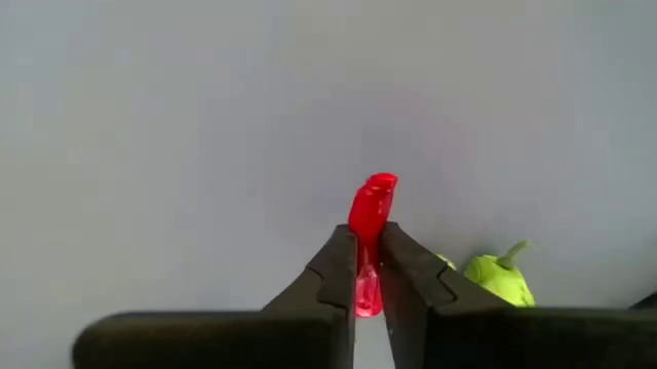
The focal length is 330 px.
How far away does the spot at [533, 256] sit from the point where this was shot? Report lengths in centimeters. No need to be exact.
15 cm.
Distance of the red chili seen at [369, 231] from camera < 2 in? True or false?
False.
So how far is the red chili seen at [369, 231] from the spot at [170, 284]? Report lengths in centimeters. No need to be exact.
11 cm.
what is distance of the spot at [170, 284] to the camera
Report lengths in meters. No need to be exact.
0.16 m.
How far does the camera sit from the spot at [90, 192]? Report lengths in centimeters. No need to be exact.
15 cm.
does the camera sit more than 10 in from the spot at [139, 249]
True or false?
False.
